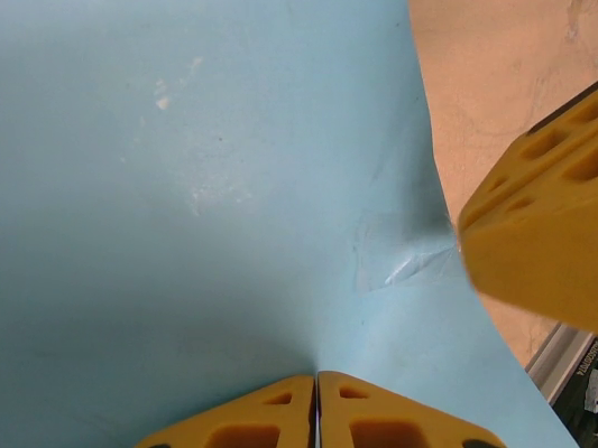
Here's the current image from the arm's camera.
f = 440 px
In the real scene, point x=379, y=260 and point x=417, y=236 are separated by 14 millimeters, point to point.
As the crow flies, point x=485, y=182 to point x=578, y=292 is 34 millimeters.
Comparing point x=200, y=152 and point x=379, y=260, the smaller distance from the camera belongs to point x=200, y=152.
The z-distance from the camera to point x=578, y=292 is 77 millimeters.
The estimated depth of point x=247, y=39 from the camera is 70 millimeters.
